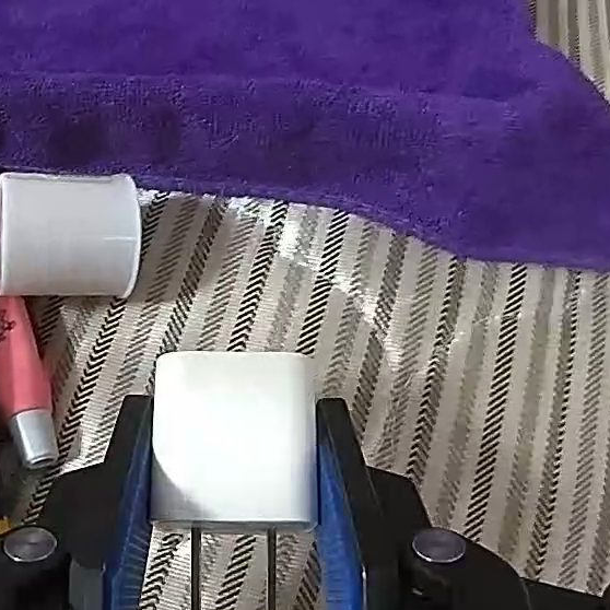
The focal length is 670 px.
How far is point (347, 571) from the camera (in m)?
0.075
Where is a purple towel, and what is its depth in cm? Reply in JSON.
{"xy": [113, 27], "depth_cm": 20.9}
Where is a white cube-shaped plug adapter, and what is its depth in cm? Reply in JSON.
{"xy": [233, 443], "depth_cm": 10.2}
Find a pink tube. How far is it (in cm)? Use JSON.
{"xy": [3, 312], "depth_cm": 15.3}
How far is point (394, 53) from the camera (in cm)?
19.4
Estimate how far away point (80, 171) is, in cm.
17.7
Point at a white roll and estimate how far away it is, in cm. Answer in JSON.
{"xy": [69, 235], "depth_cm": 14.5}
